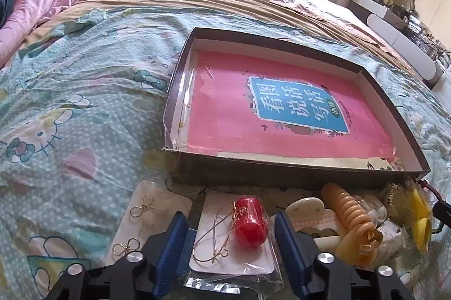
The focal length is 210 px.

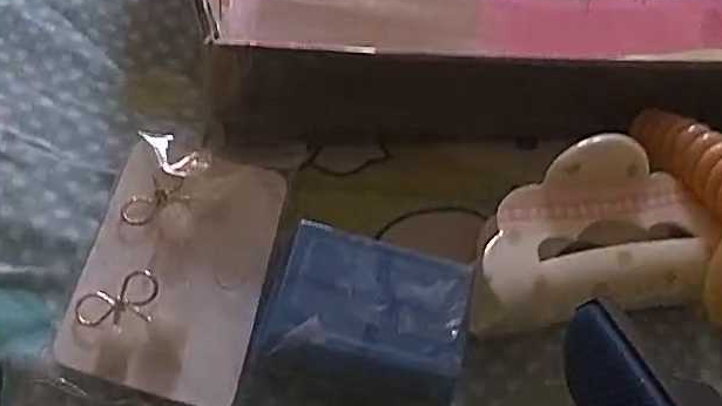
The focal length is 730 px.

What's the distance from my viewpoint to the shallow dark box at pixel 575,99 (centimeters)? 18.9
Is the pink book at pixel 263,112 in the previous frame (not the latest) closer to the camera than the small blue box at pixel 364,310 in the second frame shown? No.
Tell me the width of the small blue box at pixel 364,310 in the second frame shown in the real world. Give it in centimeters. 4.3
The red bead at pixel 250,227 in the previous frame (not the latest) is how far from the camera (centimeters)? 9.9
